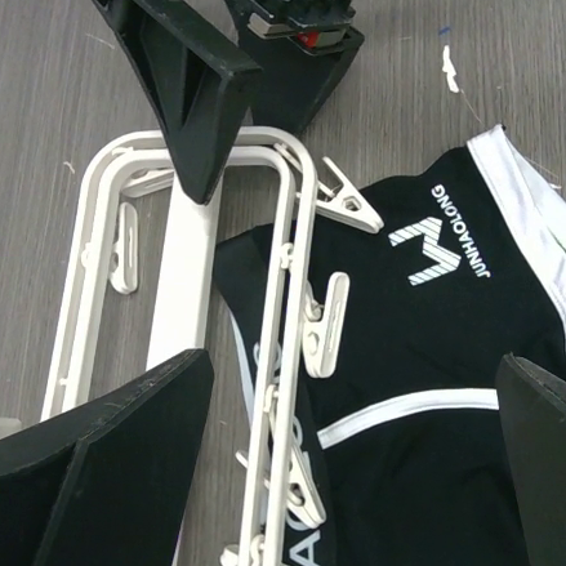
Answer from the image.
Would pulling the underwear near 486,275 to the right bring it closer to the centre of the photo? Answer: No
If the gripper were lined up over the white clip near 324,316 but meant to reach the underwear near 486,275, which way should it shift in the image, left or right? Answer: Right
